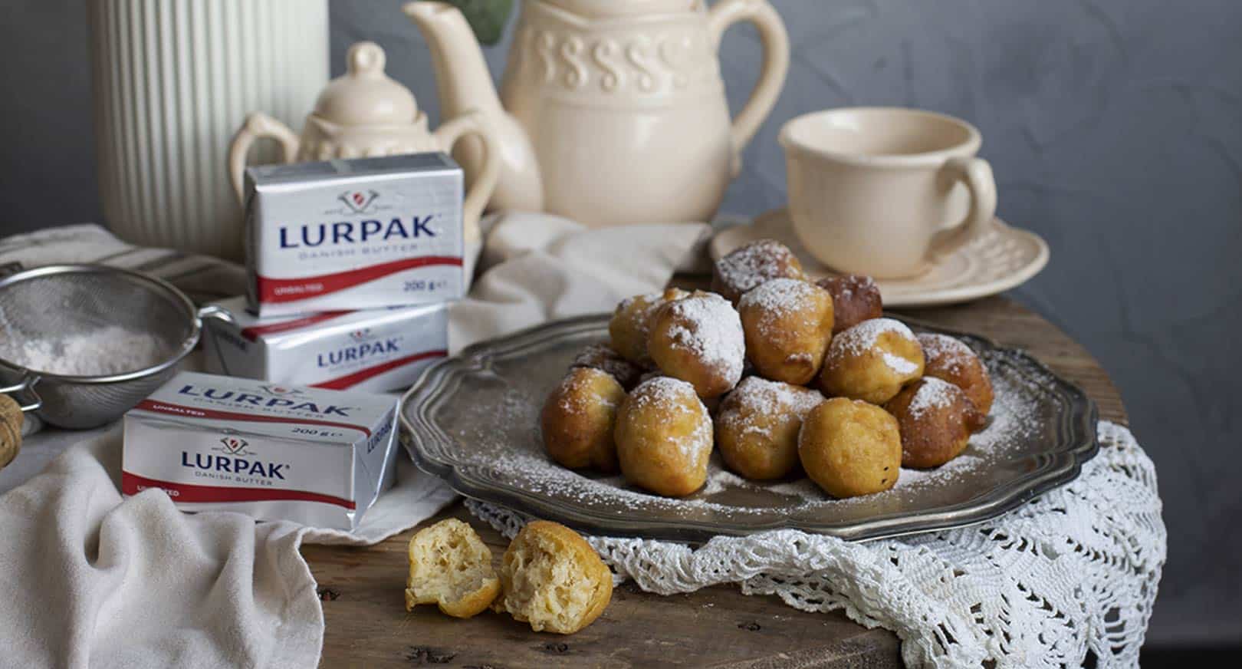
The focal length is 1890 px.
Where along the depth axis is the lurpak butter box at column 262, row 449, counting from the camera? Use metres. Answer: approximately 0.78 m
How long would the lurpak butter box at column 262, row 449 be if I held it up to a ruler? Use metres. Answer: approximately 0.11 m
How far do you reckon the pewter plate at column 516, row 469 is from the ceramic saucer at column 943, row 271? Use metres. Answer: approximately 0.36 m
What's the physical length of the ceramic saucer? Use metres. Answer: approximately 0.18 m
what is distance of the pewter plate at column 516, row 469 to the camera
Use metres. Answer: approximately 0.81 m
